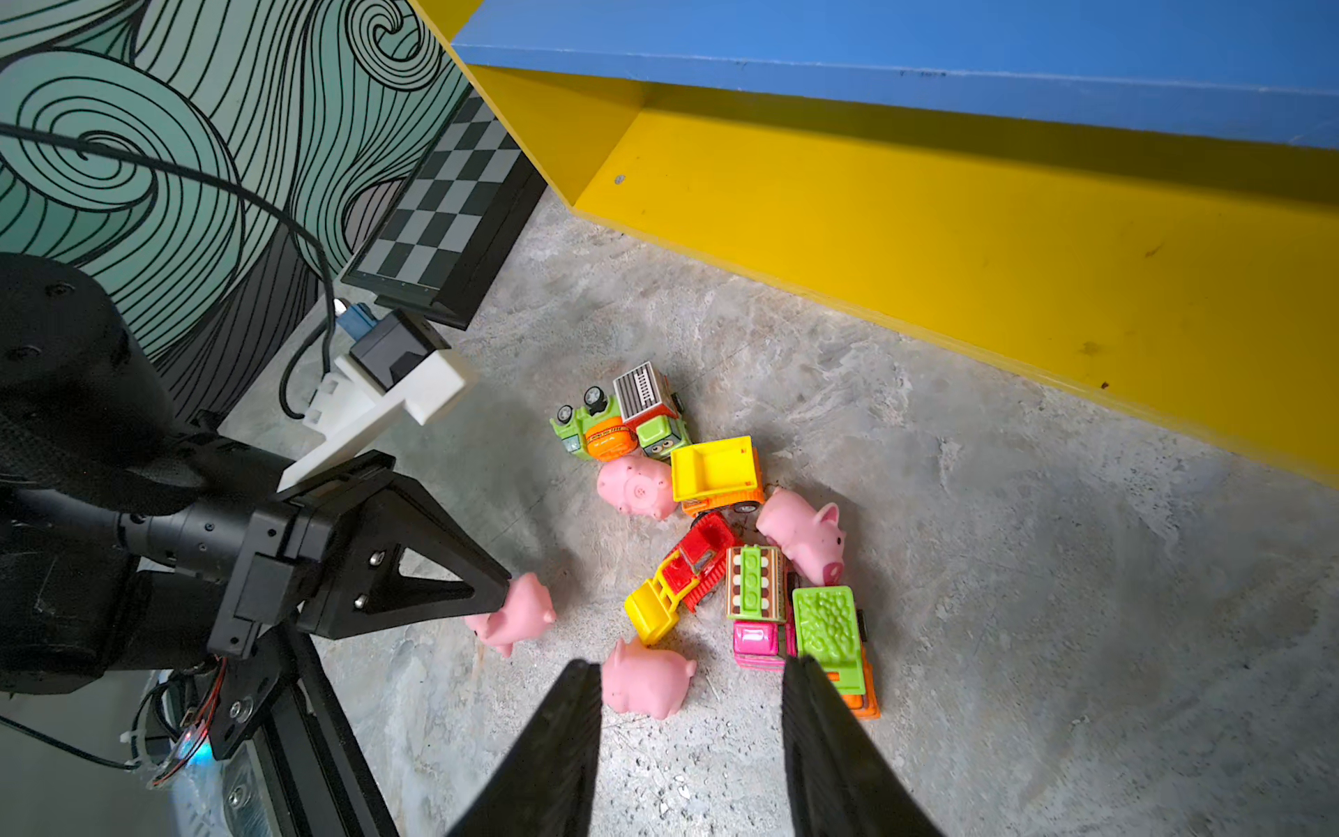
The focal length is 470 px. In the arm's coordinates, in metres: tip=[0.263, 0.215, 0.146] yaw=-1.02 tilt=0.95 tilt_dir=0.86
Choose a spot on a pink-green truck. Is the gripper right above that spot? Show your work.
Pink-green truck: pixel (757, 600)
Where the gripper would land: (803, 660)
Gap right in the image ≈ -0.012 m
Gap up in the image ≈ 0.022 m
Image right, in the arm's axes = (cos(yaw), sin(yaw)) = (cos(-1.02), sin(-1.02)) = (0.523, -0.852)
Image up, in the arm's axes = (-sin(yaw), cos(yaw)) = (0.852, 0.523)
Move = gap right * image right + gap up * image up = -0.012 * (0.523, -0.852) + 0.022 * (0.852, 0.523) = (0.012, 0.022) m
Target = tip + move = (0.263, 0.215) + (0.012, 0.022) = (0.275, 0.237) m
Length of the move = sqrt(0.012^2 + 0.022^2) = 0.025 m
Lined up (within 0.02 m)? 0.025 >= 0.02, so no
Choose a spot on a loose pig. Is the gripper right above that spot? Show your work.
Loose pig: pixel (644, 680)
Where the gripper would land: (803, 660)
Gap right in the image ≈ -0.069 m
Gap up in the image ≈ -0.008 m
Image right, in the arm's axes = (cos(yaw), sin(yaw)) = (cos(-1.02), sin(-1.02)) = (0.523, -0.852)
Image up, in the arm's axes = (-sin(yaw), cos(yaw)) = (0.852, 0.523)
Move = gap right * image right + gap up * image up = -0.069 * (0.523, -0.852) + (-0.008) * (0.852, 0.523) = (-0.043, 0.055) m
Target = tip + move = (0.263, 0.215) + (-0.043, 0.055) = (0.220, 0.270) m
Length of the move = sqrt((-0.043)^2 + 0.055^2) = 0.070 m
Lined up (within 0.02 m)? 0.070 >= 0.02, so no
